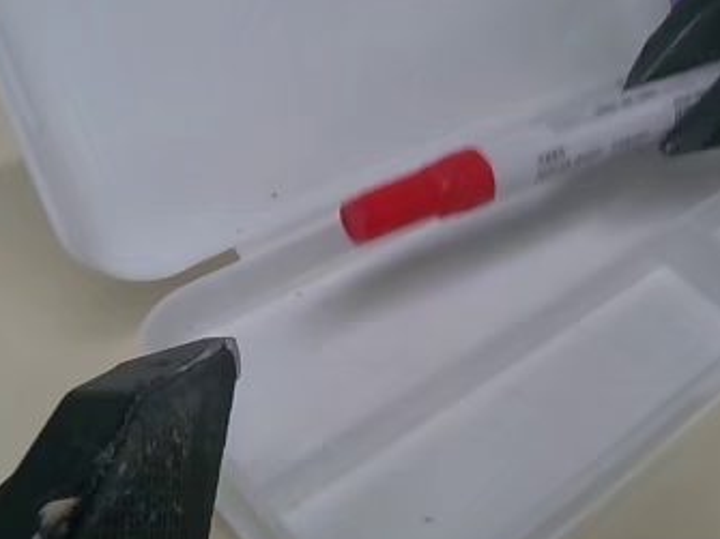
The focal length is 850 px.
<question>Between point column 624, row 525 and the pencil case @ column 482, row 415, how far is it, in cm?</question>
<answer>I'd say 3.8 cm.</answer>
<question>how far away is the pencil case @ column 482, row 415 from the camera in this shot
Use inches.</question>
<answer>Approximately 7.3 in.</answer>
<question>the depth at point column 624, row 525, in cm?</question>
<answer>About 16.8 cm.</answer>
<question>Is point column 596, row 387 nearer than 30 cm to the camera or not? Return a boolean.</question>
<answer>True</answer>
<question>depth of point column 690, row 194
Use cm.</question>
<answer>23.7 cm, roughly.</answer>
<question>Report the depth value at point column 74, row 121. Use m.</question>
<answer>0.173 m from the camera.</answer>
